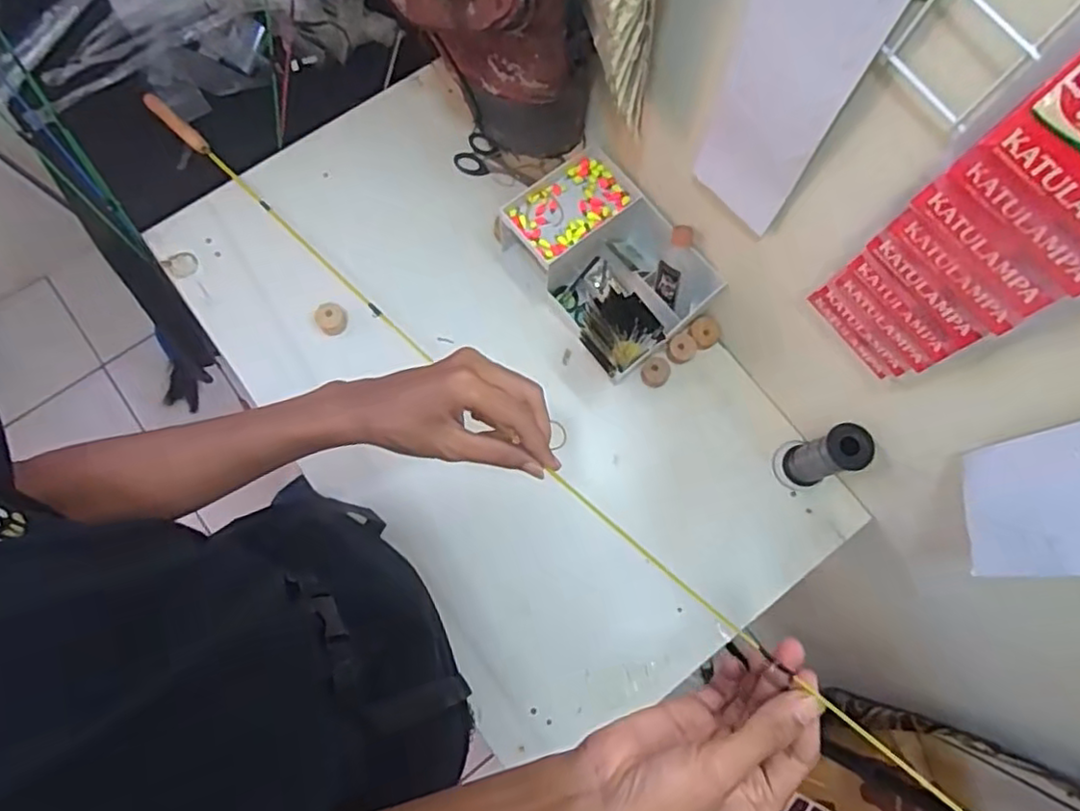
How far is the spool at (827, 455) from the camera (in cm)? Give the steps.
Endpoints: (780, 470), (874, 440)
Actual span ≈ 10.8 cm
Span in the image = √((874 - 780)² + (470 - 440)²) = 99 px
Focal length ≈ 650 px
Depth = focal length × actual span / span in the image = 650 × 10.8 / 99 = 70.9 cm
